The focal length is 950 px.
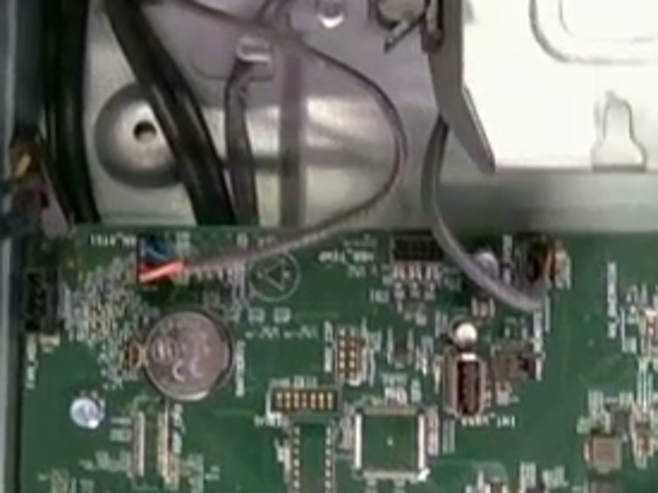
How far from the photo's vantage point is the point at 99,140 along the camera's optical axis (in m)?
0.244

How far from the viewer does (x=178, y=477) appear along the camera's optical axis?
22.9 cm

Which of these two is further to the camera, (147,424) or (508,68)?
(147,424)

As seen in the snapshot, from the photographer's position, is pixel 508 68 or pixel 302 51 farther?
pixel 302 51

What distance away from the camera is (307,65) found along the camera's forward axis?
0.244 m

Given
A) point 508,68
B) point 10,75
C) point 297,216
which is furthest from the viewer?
point 297,216

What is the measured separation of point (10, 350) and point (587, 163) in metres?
0.144

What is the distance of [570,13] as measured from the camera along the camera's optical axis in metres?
0.147

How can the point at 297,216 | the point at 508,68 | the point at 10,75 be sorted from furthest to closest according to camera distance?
the point at 297,216 → the point at 10,75 → the point at 508,68

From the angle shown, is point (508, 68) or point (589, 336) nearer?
point (508, 68)

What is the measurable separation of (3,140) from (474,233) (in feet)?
0.374

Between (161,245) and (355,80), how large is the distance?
0.216ft

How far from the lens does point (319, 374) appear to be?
0.753 ft

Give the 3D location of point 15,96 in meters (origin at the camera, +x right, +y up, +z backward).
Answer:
(-0.076, 0.036, -0.225)

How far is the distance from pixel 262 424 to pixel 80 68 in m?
0.102

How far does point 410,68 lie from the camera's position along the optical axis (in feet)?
0.794

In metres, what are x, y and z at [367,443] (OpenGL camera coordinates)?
(0.009, -0.047, -0.230)

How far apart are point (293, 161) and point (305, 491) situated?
82mm

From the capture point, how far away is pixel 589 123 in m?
0.147

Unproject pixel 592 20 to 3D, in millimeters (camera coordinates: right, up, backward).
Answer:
(41, 35, -147)

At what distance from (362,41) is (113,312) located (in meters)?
0.092

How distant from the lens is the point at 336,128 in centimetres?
24.4

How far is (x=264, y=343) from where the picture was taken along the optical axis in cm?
22.9
